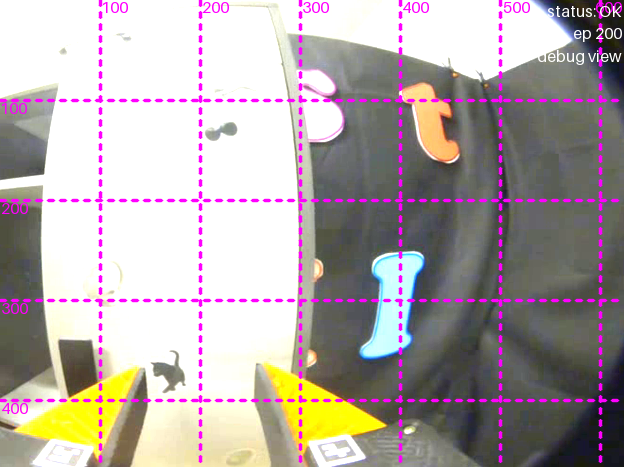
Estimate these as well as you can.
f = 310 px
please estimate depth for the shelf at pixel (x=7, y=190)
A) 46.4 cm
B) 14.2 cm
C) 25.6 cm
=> C
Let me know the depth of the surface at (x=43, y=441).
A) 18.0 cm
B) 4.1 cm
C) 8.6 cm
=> B
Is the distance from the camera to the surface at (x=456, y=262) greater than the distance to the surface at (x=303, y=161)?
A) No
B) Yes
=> B
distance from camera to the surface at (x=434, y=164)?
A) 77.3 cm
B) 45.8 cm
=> A
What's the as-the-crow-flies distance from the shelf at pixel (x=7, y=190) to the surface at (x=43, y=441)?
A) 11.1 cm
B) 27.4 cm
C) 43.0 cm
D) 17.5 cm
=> C
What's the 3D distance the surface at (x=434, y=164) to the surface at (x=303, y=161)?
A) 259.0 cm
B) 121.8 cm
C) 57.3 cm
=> C
